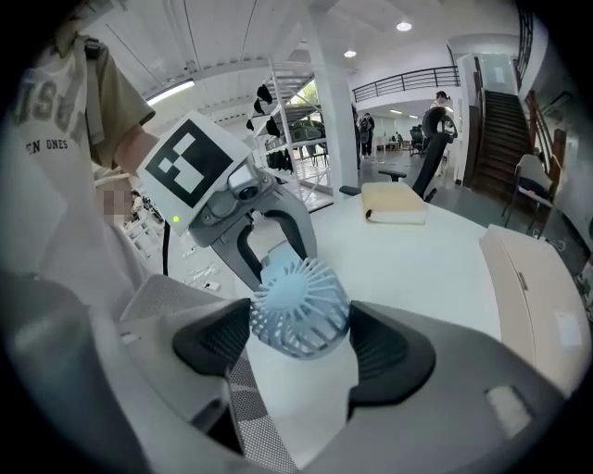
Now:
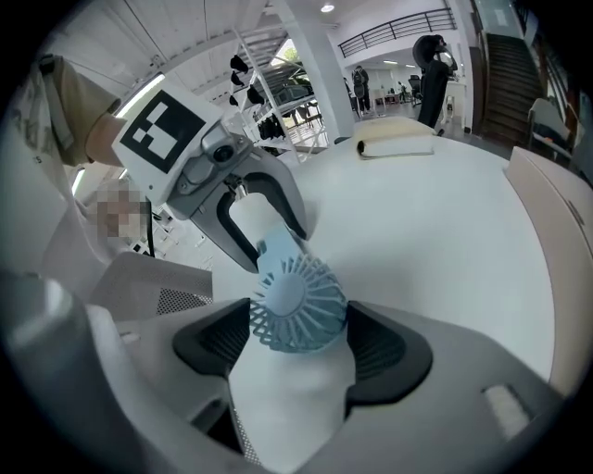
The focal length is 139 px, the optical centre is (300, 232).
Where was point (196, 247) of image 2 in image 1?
[184, 258]
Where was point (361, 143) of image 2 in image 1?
[369, 210]
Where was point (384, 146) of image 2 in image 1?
[387, 215]
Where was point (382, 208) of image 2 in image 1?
[381, 270]
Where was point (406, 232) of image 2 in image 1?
[396, 290]
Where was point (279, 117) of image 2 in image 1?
[290, 152]
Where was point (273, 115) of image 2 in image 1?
[286, 150]
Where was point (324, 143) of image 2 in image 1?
[326, 181]
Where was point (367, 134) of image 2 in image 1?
[374, 203]
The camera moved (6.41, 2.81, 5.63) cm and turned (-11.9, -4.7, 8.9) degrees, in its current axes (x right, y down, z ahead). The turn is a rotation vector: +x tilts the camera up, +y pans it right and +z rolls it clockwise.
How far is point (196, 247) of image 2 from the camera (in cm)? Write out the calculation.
Match in image 1: (184, 258)
Lens distortion: too large to triangulate
Depth by eye ~ 185.0 cm
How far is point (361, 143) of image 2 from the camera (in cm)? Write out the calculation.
Match in image 1: (369, 210)
Lens distortion: too large to triangulate
Depth by eye ~ 23.9 cm
